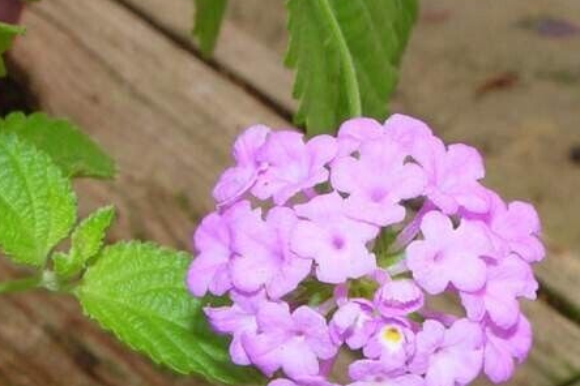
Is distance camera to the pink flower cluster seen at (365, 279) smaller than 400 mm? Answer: yep
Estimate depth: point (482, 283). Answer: around 227 mm
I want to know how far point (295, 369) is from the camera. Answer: around 226 mm
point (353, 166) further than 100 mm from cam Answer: yep
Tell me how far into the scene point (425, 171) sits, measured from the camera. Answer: around 232 mm
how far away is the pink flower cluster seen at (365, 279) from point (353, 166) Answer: around 12 mm
